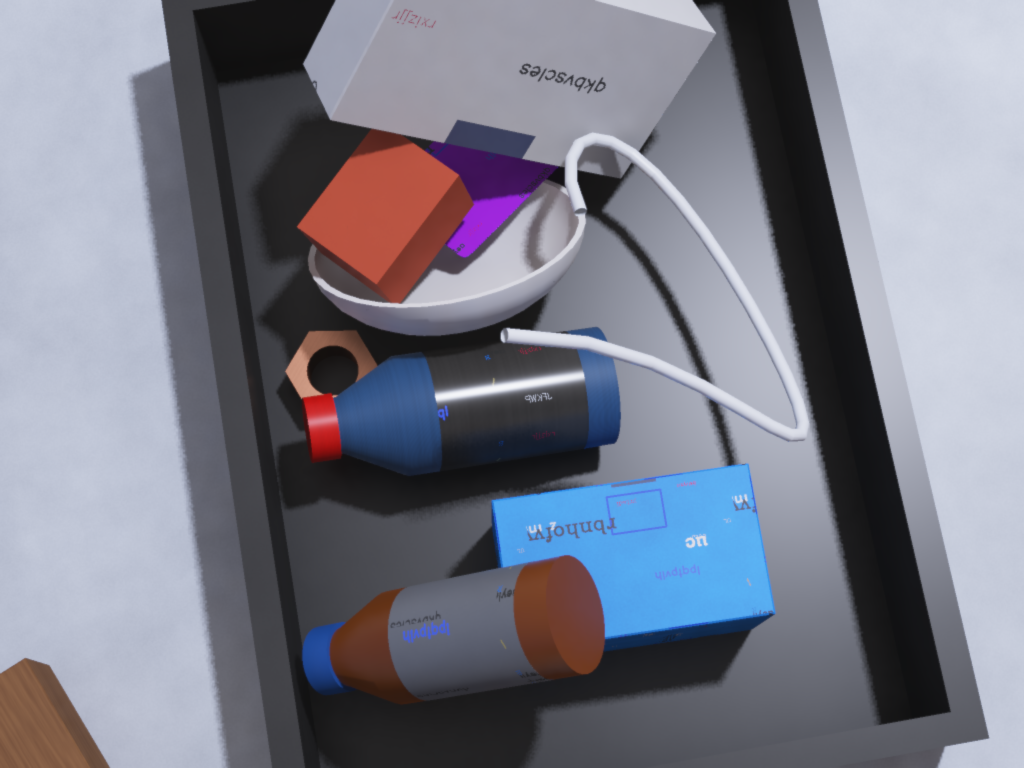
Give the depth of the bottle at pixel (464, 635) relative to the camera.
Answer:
725 mm
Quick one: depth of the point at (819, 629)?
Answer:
843 mm
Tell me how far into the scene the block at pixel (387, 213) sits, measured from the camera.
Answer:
793 mm
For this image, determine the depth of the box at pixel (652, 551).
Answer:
777 mm
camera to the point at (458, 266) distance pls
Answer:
867 mm
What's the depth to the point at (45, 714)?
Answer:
789 mm
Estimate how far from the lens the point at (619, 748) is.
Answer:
830 mm
